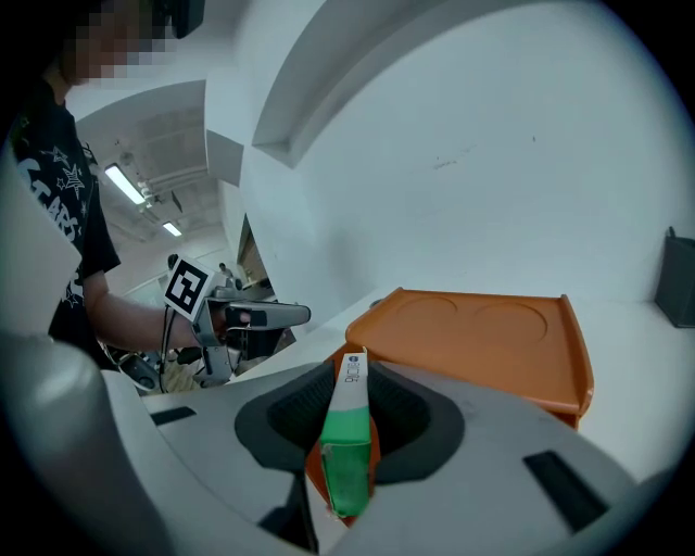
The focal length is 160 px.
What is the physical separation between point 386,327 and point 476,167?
0.335m

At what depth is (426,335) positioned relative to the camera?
0.180 meters

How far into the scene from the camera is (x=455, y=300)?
0.722ft

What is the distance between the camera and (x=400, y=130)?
292 mm

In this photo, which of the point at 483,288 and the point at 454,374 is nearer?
the point at 454,374

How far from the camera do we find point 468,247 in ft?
0.992

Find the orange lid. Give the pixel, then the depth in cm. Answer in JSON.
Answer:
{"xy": [490, 332], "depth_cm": 14.0}

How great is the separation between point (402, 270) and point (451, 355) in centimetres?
34.4

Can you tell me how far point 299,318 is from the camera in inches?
8.61

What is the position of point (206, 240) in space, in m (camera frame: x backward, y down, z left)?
(-3.888, -1.158, 4.224)

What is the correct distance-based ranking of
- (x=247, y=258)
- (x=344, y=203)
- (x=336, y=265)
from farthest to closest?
(x=247, y=258), (x=336, y=265), (x=344, y=203)

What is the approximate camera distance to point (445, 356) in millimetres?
141

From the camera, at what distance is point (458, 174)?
10.09 inches

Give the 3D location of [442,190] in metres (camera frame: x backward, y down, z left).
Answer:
(-0.295, -0.188, -0.196)

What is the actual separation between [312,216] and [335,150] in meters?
0.305

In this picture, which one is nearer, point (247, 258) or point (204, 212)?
point (247, 258)

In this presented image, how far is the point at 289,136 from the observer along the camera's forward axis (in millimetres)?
577

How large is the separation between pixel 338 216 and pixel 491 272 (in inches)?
19.43
